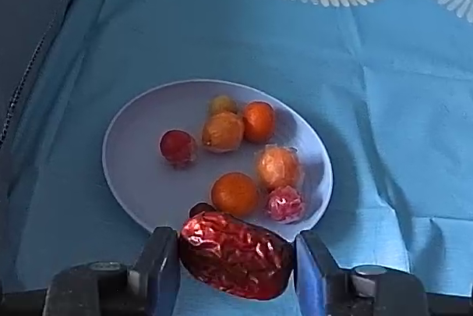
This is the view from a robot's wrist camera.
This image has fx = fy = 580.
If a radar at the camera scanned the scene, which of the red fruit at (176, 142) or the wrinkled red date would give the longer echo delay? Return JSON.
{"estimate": "the red fruit"}
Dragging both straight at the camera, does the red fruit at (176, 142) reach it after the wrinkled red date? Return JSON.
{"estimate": "yes"}
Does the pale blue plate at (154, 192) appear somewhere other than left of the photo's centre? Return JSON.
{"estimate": "no"}
